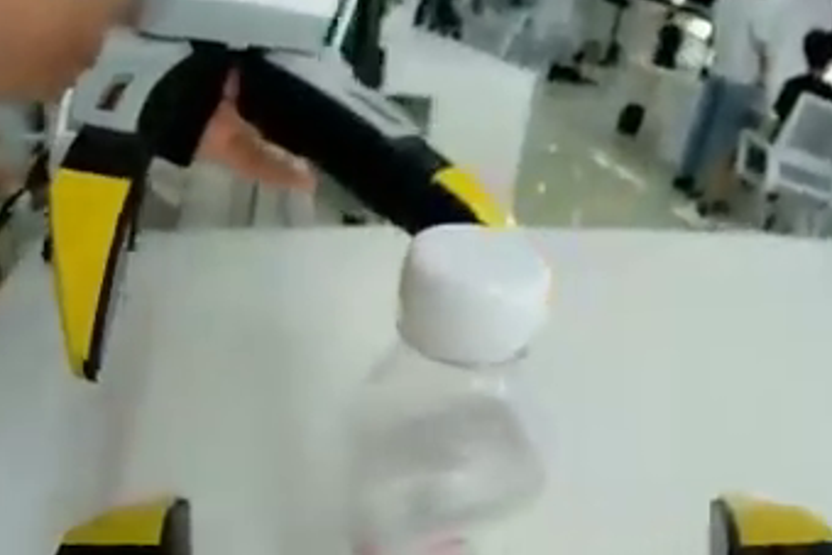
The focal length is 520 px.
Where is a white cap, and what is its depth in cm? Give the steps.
Location: (475, 284)
Endpoints: (400, 295), (546, 295)
Apparent span = 546 - 400 = 146 px
Physical span ~ 3.1 cm
Depth = focal length * physical span / apparent span = 520 * 3.1 / 146 = 11.0 cm
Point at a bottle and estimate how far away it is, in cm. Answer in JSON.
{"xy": [444, 448], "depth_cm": 11.8}
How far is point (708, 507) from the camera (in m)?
0.260
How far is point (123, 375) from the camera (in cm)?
28.7
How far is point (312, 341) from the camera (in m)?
0.351
